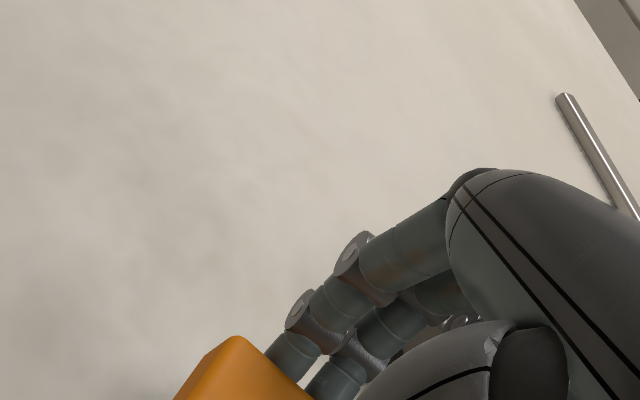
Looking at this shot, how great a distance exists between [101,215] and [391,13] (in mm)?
415

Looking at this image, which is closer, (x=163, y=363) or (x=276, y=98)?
(x=163, y=363)

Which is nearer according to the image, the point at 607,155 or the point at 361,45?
the point at 361,45

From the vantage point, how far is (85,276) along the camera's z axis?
258mm

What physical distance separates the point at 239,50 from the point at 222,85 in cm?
4.4

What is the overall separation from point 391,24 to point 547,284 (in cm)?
52.7

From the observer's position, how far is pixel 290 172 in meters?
0.376

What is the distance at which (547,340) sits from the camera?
8.5 cm

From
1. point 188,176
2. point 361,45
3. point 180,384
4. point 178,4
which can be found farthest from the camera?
point 361,45

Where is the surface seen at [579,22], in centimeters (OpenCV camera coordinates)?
(48.0, -32.8, 106.9)

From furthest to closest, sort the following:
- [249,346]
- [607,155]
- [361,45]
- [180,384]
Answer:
[607,155], [361,45], [180,384], [249,346]

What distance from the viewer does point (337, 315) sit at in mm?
191

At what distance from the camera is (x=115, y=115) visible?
0.314m

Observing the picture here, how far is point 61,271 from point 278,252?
0.396ft

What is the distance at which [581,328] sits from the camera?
0.080 metres

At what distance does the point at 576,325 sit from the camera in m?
0.081

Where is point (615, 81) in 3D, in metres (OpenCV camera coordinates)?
(0.514, -0.206, 1.006)

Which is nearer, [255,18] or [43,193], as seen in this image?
[43,193]

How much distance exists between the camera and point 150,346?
0.260 meters

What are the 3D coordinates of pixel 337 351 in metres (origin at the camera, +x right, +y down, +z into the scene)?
(0.006, 0.054, 0.208)

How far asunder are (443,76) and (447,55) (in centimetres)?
4.6

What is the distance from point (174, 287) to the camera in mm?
282

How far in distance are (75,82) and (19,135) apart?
0.049 metres
